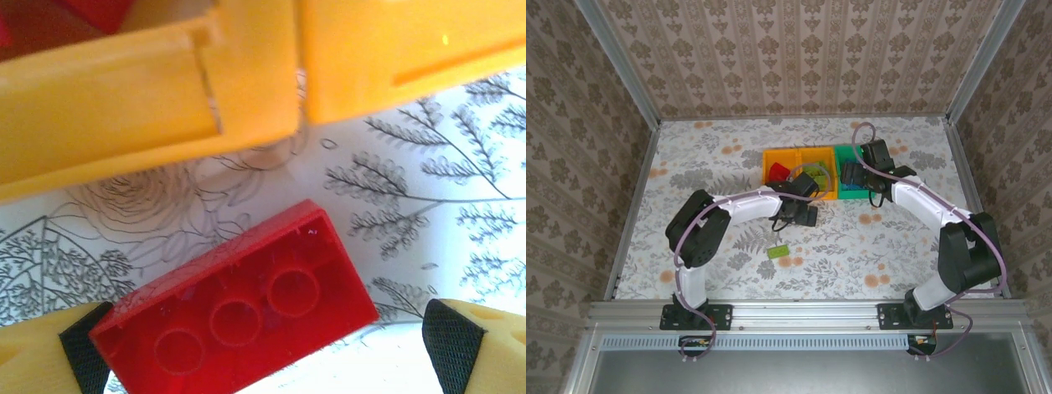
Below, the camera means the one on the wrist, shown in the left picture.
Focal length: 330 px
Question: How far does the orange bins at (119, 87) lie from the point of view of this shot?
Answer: 52mm

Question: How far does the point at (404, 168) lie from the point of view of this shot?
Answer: 99mm

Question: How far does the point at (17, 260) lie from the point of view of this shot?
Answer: 98mm

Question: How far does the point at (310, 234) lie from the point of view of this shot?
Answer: 88mm

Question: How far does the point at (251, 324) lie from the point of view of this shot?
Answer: 80mm

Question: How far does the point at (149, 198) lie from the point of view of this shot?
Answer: 97mm

